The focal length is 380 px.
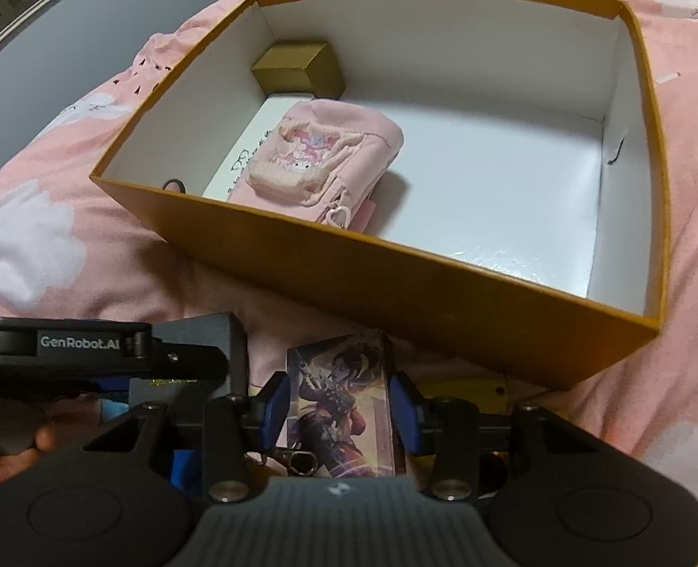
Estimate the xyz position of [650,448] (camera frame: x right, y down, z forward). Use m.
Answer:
(0.117, 0.063, 0.101)

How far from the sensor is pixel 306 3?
0.252 meters

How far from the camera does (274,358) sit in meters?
0.225

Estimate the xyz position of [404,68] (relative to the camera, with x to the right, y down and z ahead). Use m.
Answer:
(0.048, -0.185, 0.286)

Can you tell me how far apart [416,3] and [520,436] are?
28.1cm

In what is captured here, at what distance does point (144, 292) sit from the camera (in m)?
0.251

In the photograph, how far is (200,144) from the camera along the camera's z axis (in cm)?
27.4

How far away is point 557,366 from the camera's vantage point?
0.144 metres

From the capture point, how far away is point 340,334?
0.738ft

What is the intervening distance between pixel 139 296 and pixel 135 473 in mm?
228

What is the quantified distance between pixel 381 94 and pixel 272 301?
208mm

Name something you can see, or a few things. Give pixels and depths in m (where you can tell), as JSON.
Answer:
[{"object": "key ring", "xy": [300, 461]}, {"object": "pink pouch", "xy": [323, 163], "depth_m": 0.220}, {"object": "white card", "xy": [242, 153]}, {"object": "picture card", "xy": [340, 406], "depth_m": 0.183}, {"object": "small gold box", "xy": [297, 69], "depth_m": 0.274}, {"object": "big orange box", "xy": [399, 289], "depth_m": 0.142}]

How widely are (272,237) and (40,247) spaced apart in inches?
8.27

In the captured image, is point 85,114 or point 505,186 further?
point 85,114

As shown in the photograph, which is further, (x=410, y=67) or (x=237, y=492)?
(x=410, y=67)

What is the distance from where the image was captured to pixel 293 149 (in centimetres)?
23.6

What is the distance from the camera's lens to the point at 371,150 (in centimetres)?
21.7

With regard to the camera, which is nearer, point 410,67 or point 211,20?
point 410,67
